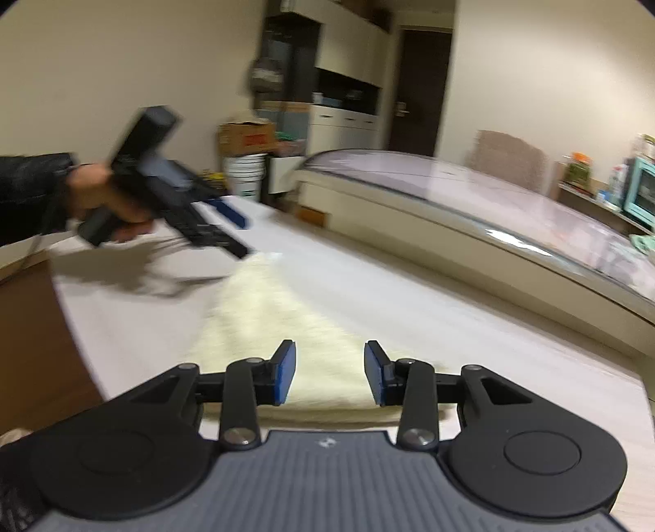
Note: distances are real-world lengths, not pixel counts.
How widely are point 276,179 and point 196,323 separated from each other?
91.97 inches

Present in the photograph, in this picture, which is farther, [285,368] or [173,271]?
[173,271]

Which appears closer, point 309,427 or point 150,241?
point 309,427

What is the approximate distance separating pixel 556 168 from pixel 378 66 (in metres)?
2.395

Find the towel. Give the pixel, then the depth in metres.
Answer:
(283, 323), 0.255 metres

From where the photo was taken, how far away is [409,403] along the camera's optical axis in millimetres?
70

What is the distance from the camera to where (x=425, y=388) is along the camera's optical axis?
0.078m

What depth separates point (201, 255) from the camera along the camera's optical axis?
1.208 ft

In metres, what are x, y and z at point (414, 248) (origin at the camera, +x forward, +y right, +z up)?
(0.427, 0.126, 0.045)

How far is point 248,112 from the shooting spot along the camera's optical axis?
2160 millimetres

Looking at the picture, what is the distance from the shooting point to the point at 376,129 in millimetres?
3204

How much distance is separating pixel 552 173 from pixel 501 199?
124.1 cm

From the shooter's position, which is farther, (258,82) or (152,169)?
(258,82)

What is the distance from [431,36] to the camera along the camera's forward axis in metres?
2.419

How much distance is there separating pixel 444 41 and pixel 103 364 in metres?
3.714

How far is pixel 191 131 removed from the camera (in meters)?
1.934

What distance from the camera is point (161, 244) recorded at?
38.2 centimetres

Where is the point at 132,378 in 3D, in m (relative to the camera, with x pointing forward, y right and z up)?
(0.189, -0.149, -0.076)
